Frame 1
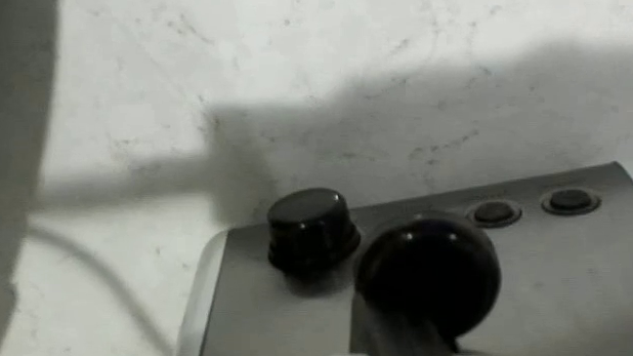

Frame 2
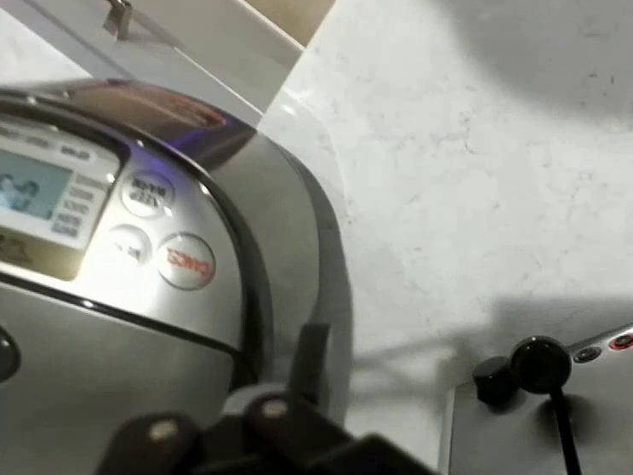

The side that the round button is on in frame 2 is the left.
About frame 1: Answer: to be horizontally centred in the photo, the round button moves left.
